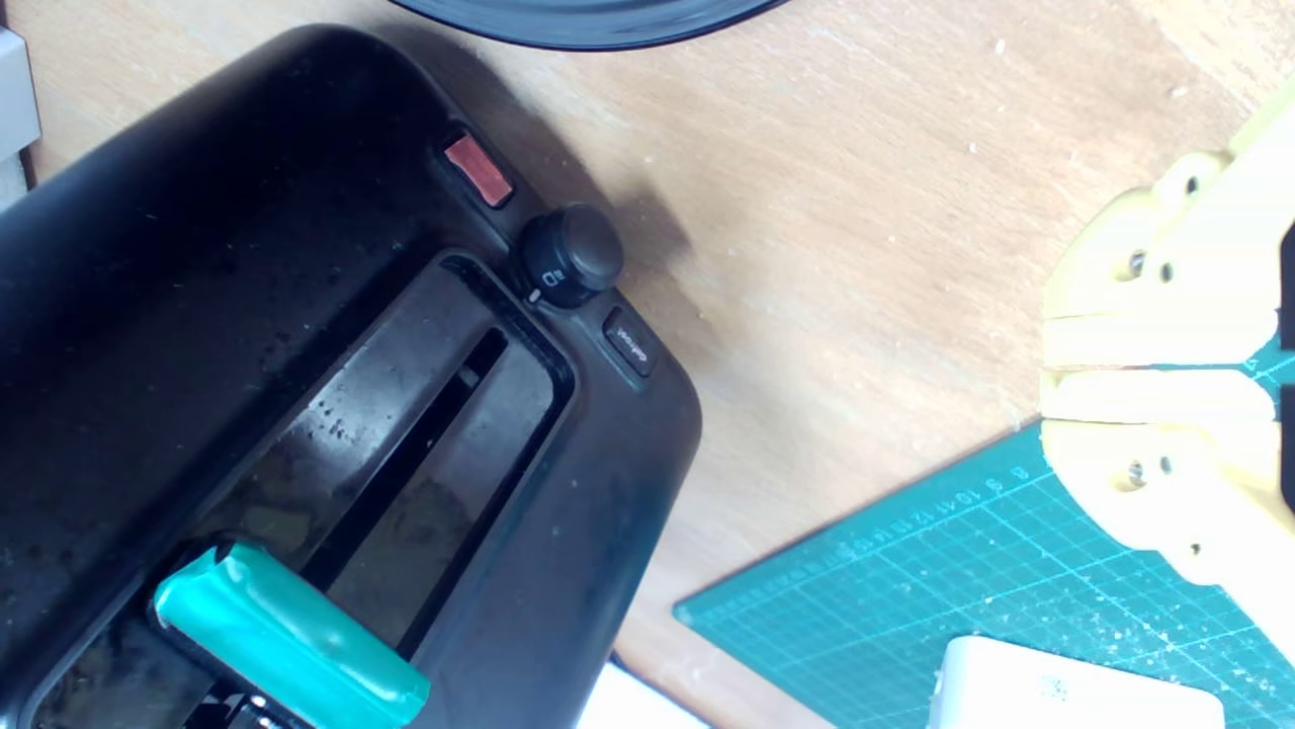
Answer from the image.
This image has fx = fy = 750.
[request] If the photo were cut along a vertical line running between the round black knob and the white block at pixel x=1009, y=686, which piece would hold the white block at pixel x=1009, y=686, the left or right one?
Options: left | right
[reply] right
[request] If the round black knob were pulled directly toward the white block at pixel x=1009, y=686, would it move to the right or left in the image?
Options: right | left
[reply] right
